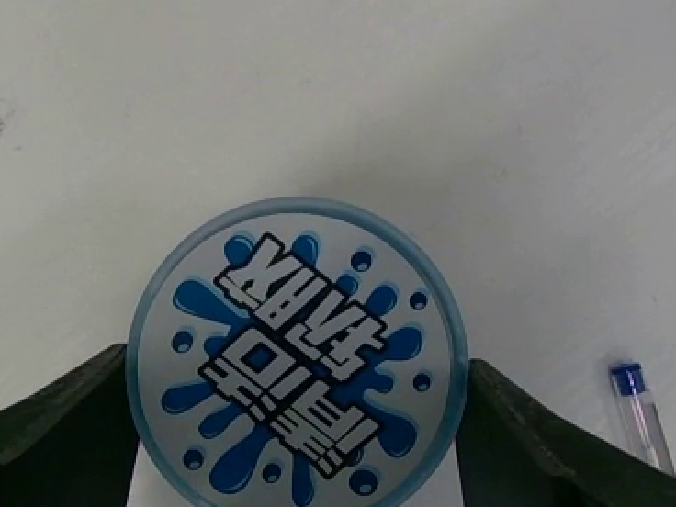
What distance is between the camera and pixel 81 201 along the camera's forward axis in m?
0.207

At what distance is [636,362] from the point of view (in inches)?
8.14

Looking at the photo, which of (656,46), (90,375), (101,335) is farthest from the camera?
(656,46)

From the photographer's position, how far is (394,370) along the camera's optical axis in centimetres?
13.5

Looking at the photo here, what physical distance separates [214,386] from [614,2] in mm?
174

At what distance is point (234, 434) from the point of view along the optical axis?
5.25 inches

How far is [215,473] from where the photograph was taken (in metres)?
0.132

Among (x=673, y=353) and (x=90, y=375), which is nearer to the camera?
(x=90, y=375)

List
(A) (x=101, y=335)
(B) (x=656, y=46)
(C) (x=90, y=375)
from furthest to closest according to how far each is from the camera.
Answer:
(B) (x=656, y=46) → (A) (x=101, y=335) → (C) (x=90, y=375)

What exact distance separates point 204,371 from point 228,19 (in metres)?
0.124

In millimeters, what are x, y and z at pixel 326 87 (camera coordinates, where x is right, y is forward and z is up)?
(-4, 216, 49)

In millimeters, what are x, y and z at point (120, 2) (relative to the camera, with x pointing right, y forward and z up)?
(-65, 217, 75)

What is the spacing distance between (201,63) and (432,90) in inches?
2.72

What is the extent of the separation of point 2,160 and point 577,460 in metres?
0.181

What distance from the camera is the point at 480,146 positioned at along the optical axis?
8.49 inches

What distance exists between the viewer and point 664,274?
212 millimetres

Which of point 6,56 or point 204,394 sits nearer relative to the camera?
point 204,394

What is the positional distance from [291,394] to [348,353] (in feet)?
0.043

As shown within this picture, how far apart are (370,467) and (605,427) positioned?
3.95 inches

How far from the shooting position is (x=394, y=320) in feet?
0.450

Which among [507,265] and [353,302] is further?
[507,265]

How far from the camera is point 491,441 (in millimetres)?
113

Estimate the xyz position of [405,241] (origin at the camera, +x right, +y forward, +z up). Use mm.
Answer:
(13, 141, 2)
